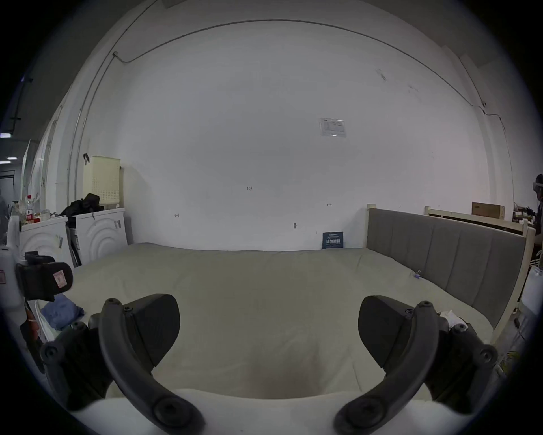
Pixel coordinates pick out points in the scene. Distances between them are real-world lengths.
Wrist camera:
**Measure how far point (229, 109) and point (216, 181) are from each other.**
61.8 cm

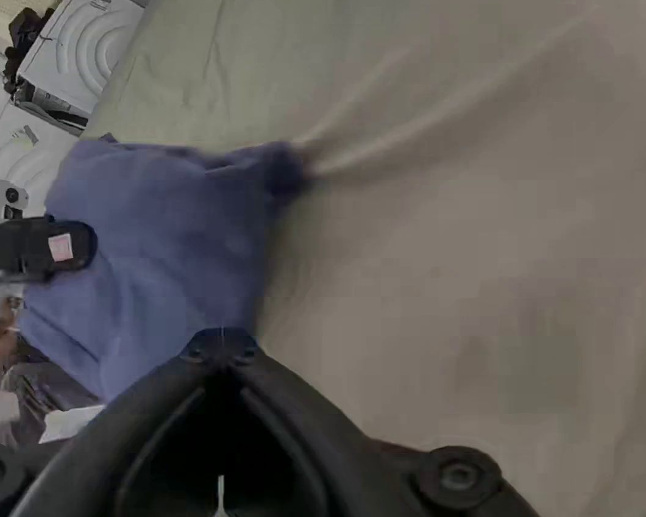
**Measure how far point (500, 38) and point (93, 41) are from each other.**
139.5 cm

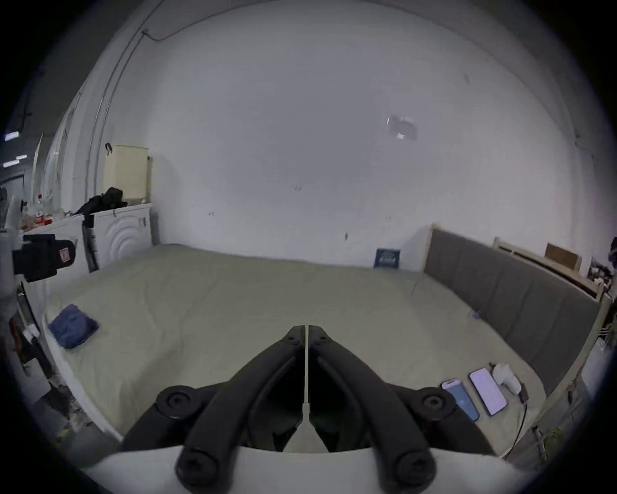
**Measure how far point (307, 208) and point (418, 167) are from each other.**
82.4 cm

